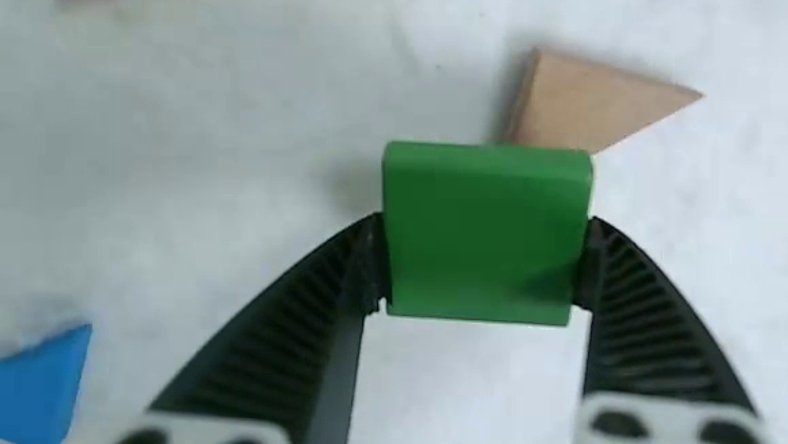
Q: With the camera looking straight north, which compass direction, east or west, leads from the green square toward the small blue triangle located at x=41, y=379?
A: West.
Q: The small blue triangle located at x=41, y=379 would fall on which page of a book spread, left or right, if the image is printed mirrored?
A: Right.
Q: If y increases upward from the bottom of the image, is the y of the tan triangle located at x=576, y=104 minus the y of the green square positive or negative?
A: Positive.
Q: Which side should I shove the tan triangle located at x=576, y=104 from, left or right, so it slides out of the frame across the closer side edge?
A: Left.
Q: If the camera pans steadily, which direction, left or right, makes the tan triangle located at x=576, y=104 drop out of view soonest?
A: Left.
